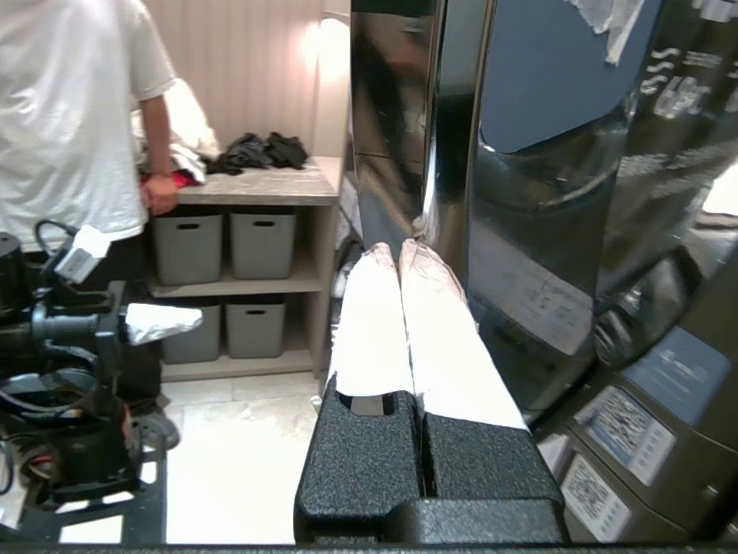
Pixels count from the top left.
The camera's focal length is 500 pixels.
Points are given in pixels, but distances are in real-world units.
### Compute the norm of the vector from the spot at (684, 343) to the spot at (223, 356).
Roughly 1.922 meters.

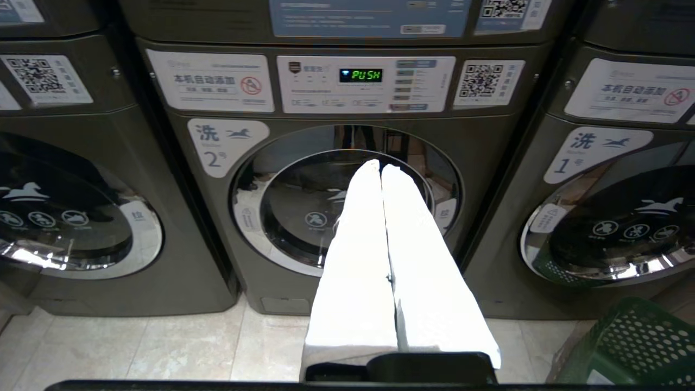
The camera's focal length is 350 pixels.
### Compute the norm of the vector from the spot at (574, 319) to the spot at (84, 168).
Roughly 1.514 meters.

